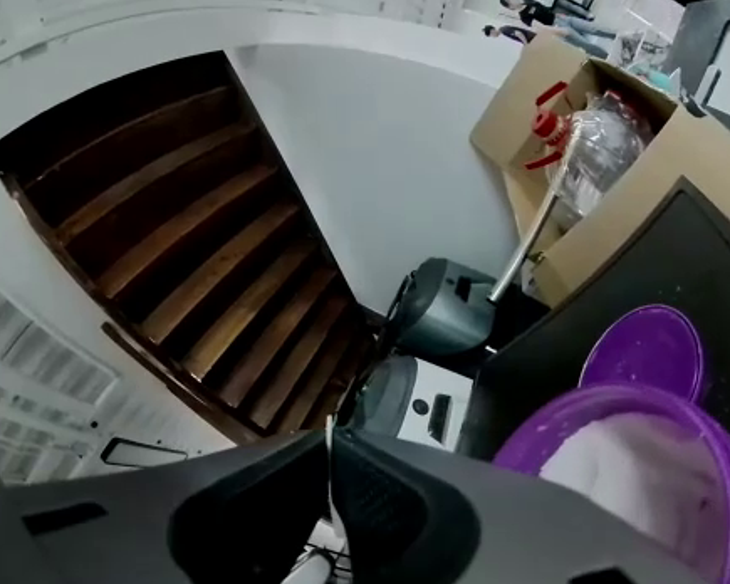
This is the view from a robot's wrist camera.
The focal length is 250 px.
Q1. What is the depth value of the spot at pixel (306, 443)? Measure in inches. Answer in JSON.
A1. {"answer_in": 3.6}

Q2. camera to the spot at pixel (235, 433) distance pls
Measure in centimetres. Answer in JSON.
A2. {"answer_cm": 148.8}

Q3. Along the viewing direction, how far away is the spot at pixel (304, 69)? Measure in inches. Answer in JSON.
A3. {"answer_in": 42.3}

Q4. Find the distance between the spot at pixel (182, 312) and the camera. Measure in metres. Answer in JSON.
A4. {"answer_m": 0.976}

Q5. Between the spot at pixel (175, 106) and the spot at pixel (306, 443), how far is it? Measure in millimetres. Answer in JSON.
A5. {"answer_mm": 1504}

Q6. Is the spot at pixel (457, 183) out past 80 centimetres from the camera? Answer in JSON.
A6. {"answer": true}

